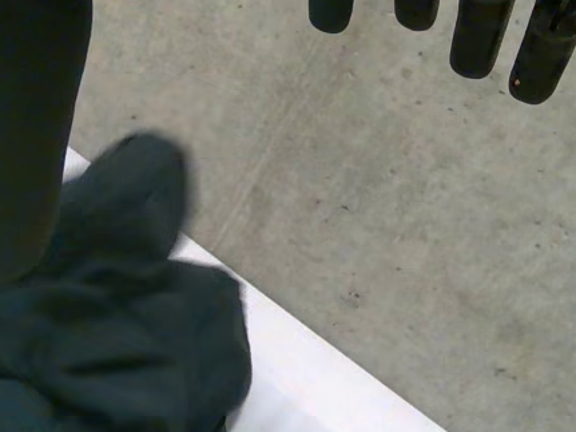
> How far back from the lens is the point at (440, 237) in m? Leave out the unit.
0.657
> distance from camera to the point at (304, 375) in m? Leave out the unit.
0.616
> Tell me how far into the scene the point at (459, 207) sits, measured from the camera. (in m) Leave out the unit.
0.646
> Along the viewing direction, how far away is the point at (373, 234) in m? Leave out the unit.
0.688
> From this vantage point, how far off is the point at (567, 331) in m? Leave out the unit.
0.614
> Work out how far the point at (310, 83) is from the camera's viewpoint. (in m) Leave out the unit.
0.700
